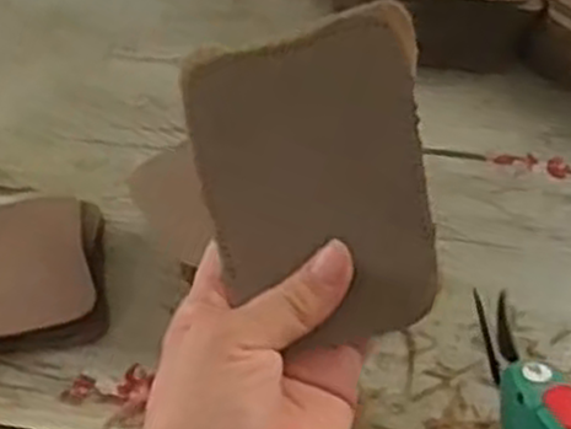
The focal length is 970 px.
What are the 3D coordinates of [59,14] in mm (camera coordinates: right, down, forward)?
(-159, -141, 694)

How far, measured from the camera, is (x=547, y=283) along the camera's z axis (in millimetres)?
554

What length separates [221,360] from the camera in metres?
0.327

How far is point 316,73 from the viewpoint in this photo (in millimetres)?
357

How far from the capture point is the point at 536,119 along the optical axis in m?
0.636

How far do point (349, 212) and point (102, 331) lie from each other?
8.86 inches

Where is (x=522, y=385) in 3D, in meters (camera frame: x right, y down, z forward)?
(0.081, 0.058, 0.329)

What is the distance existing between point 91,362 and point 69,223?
0.082 m

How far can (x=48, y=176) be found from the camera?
0.597m

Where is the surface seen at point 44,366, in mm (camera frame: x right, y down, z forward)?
(-125, 79, 517)

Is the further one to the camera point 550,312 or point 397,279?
point 550,312

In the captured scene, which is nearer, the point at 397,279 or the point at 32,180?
the point at 397,279

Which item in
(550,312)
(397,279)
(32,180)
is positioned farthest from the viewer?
(32,180)

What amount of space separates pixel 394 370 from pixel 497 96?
0.224m

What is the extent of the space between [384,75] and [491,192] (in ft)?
0.835

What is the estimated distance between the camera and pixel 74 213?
1.830 ft

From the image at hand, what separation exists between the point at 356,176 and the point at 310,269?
0.124ft

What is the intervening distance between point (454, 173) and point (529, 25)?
0.125 meters

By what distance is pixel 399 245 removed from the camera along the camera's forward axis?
0.353m

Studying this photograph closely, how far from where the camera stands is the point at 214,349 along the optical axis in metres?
0.331

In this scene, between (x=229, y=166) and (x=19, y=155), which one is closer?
(x=229, y=166)

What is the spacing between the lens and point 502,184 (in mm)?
597

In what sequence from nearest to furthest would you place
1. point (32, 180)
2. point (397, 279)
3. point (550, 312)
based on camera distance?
point (397, 279)
point (550, 312)
point (32, 180)
